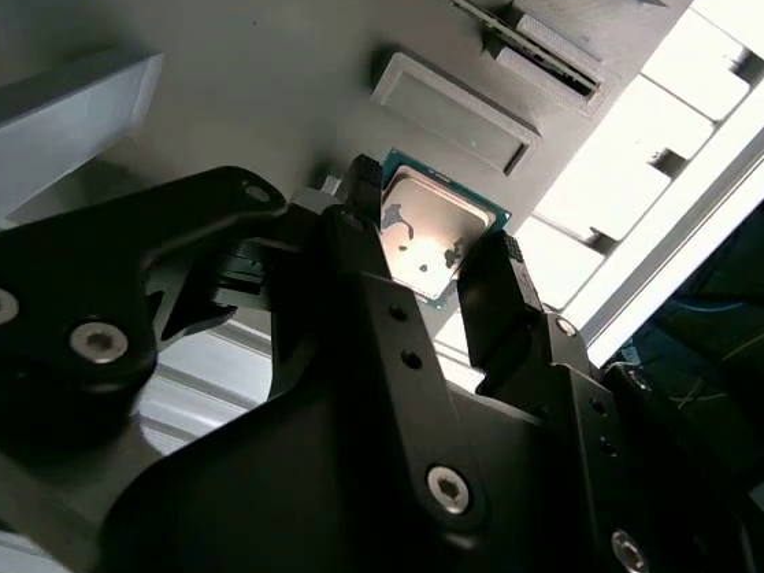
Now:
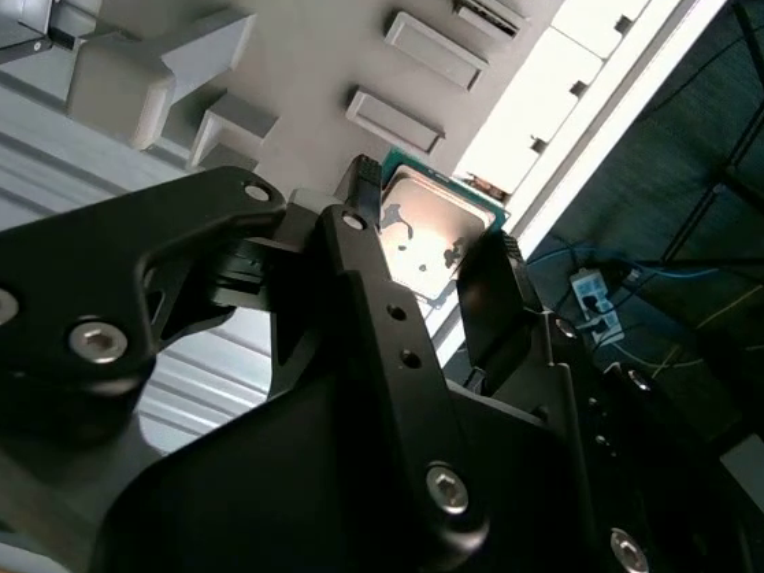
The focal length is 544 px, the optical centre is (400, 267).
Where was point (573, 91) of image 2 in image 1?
[659, 165]
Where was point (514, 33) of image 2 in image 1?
[589, 92]
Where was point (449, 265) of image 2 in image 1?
moved
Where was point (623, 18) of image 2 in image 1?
[751, 56]
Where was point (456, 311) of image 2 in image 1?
hidden
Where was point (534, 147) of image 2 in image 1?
[598, 246]
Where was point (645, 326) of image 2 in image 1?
[666, 359]
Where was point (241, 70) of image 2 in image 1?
[146, 140]
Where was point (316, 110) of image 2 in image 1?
hidden
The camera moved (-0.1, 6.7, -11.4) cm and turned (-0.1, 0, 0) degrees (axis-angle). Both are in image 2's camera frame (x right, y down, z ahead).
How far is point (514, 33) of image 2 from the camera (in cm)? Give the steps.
Match in image 1: (589, 92)
Lens distortion: small
With the camera's turn undone = (589, 92) rotated by (0.1, 0, 0) degrees = (589, 91)
Disparity in x = 589 - 514 = 75 px
Pixels from centre = 589 - 400 = 189 px
Depth = (focal length × move right - pixels from centre × move ahead) / disparity = (544 × (-0.1) - 189 × (-11.4)) / 75 = (-54.4 - (-2154.6)) / 75 = 2100.2 / 75 = 28.0 cm
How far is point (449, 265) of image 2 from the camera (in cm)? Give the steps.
Match in image 1: it moved, so can't triangulate
Depth ≈ 15.7 cm
